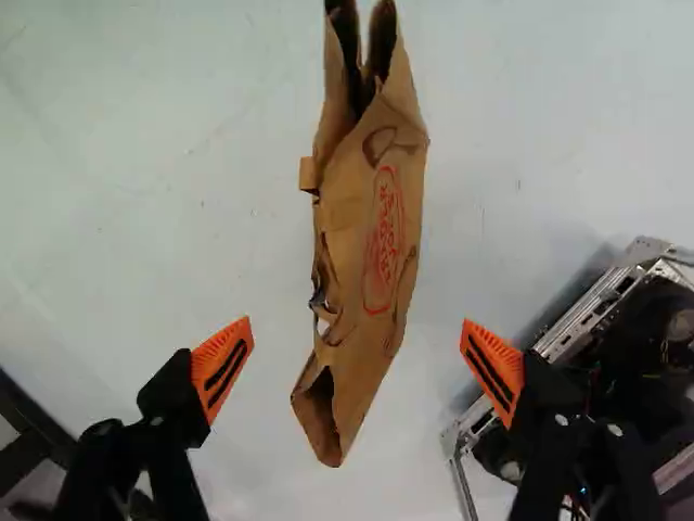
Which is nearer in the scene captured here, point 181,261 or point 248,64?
point 248,64

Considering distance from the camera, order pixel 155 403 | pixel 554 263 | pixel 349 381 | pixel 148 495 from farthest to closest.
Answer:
pixel 148 495 > pixel 554 263 > pixel 349 381 > pixel 155 403

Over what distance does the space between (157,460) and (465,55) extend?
0.569m

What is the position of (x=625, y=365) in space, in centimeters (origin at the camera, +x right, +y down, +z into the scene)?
(44.0, 15.8, 41.5)

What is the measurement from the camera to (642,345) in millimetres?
398

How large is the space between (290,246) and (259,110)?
24.0 cm

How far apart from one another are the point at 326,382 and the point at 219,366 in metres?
0.134

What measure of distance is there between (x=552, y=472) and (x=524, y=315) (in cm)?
53.8

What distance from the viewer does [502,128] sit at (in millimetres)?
437

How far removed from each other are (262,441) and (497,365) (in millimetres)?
758

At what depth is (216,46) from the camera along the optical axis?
410 millimetres

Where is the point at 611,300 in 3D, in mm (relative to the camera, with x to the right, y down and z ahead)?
(436, 53, 439)

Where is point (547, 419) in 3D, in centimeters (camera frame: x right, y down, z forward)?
(7.7, 6.1, 10.4)

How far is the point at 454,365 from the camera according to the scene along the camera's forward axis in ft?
1.928

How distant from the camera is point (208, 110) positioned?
0.440 meters

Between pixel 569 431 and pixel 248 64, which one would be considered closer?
pixel 569 431

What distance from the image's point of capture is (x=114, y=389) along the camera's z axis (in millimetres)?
648

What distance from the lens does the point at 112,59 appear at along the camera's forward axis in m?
0.417

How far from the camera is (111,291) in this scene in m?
0.558

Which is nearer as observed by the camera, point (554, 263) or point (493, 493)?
point (554, 263)

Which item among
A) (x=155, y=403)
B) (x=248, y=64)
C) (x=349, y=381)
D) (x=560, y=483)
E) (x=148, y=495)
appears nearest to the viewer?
(x=560, y=483)

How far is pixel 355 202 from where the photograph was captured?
0.202 m

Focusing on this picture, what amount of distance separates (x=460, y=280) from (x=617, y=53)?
1.453 feet
